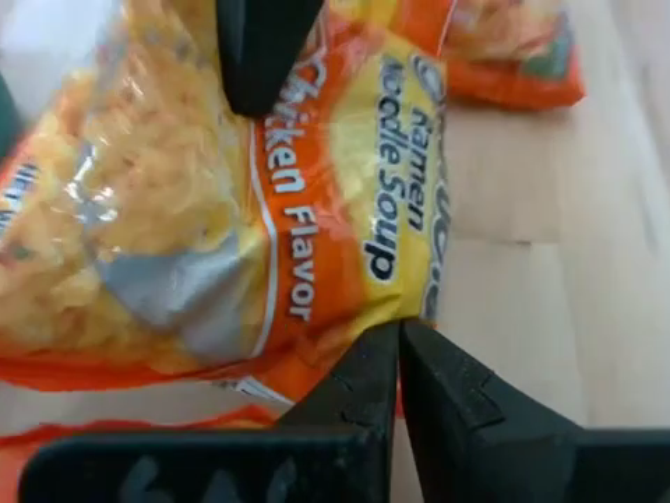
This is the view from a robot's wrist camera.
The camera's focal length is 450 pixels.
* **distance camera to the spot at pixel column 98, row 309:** 8.7 cm
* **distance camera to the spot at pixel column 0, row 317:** 8.3 cm
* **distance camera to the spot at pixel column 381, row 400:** 6.5 cm
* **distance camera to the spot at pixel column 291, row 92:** 10.6 cm
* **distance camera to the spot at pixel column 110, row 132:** 9.0 cm
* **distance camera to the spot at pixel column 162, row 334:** 9.1 cm
